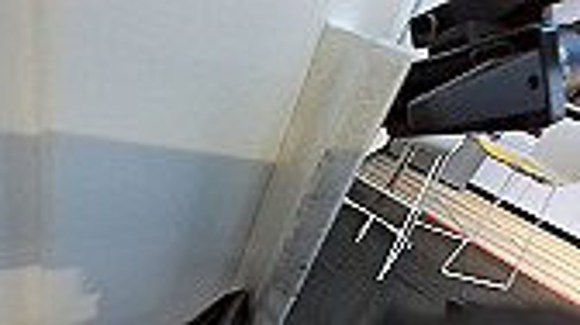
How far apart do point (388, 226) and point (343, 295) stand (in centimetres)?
80.2

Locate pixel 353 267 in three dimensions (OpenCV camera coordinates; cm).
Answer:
(37.6, 53.9, 172.0)

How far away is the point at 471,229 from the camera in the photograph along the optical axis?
2430 mm

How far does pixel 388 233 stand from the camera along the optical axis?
213.7cm

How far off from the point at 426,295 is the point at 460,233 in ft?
3.004

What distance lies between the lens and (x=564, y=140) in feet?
5.429

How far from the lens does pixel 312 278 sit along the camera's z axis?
5.080 ft

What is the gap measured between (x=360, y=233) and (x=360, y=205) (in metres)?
0.284

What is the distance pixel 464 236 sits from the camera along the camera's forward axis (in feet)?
7.838

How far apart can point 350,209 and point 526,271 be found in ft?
4.337

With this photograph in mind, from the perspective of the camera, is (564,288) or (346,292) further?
(564,288)

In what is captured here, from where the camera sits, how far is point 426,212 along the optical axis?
2.460 metres

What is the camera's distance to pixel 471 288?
1.888 m

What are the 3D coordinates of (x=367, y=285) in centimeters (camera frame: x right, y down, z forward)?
(43.1, 60.5, 163.8)

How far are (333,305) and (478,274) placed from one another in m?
1.193

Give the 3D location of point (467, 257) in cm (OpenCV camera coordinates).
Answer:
(128.6, 61.5, 218.8)

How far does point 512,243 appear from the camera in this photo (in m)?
2.421

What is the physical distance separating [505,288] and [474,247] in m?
0.398

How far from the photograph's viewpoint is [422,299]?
167.1 centimetres
